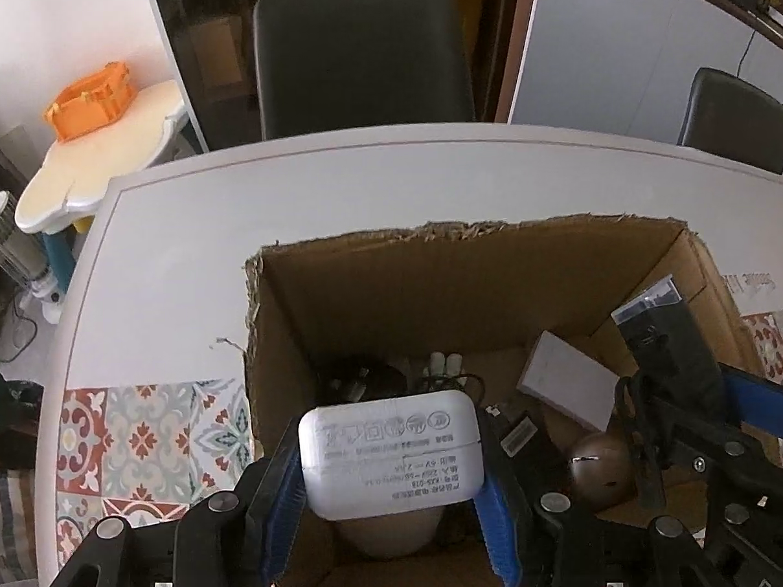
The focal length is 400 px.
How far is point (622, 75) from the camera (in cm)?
73.6
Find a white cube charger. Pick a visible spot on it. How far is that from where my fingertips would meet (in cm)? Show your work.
Where the fingertips would meet: pixel (388, 430), depth: about 13.1 cm
White cube charger: pixel (398, 454), depth: about 8.7 cm
Forward = object depth - fingertip depth = 8.7 - 13.1 = -4.4 cm
Right of the fingertips: about 0.2 cm
Down from the fingertips: about -0.6 cm
Distance = sqrt(forward^2 + right^2 + down^2) = sqrt((-4.4)^2 + 0.2^2 + (-0.6)^2) = 4.4 cm
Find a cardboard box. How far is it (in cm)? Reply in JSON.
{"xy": [477, 291], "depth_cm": 21.1}
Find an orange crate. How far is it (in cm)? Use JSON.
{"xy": [100, 98], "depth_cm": 81.9}
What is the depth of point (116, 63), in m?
0.854
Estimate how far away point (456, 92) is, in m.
0.663
